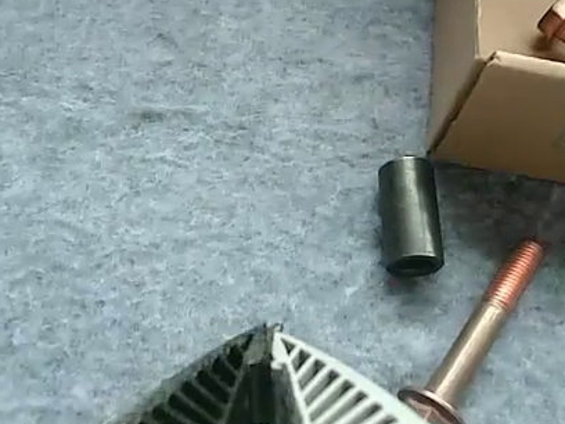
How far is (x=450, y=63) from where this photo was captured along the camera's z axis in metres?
0.200

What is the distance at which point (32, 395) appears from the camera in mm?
172

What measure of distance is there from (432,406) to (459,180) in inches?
3.21

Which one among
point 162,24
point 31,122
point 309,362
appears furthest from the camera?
point 162,24

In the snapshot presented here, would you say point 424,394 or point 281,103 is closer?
point 424,394

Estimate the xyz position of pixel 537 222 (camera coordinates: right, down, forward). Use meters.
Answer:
(0.086, 0.003, 0.207)

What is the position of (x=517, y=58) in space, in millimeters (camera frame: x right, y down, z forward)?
(62, -40, 166)

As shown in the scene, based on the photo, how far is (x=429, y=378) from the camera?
0.577 feet

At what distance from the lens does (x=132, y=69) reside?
0.224 meters

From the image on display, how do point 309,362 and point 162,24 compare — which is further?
point 162,24

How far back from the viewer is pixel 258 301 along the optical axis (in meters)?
0.188

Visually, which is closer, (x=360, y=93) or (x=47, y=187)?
(x=47, y=187)

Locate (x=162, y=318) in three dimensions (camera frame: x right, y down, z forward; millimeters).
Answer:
(-35, 31, 184)

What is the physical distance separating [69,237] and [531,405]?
147 millimetres

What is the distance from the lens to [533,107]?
0.178m

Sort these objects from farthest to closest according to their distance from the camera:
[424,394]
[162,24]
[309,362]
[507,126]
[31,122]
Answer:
[162,24] → [31,122] → [507,126] → [424,394] → [309,362]

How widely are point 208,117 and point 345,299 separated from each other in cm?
7.9

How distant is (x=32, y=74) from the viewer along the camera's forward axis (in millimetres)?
220

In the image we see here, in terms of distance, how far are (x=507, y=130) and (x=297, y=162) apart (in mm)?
68

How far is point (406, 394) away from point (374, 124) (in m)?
0.096

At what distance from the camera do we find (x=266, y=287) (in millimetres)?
190

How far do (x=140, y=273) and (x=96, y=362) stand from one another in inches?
1.13

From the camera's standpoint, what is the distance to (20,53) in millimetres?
224
